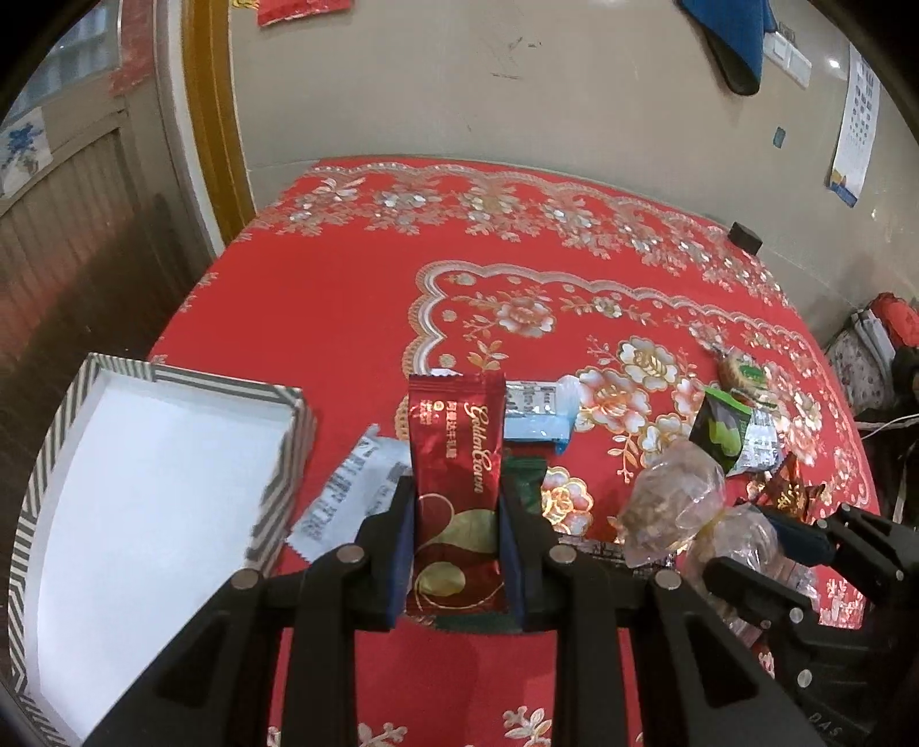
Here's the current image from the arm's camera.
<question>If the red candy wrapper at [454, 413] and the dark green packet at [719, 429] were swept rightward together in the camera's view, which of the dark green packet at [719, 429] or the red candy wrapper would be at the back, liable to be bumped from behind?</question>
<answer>the red candy wrapper</answer>
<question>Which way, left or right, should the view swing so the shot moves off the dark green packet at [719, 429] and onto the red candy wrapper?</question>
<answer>left</answer>
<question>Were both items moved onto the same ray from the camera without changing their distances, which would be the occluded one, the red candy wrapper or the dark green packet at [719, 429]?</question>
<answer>the dark green packet</answer>
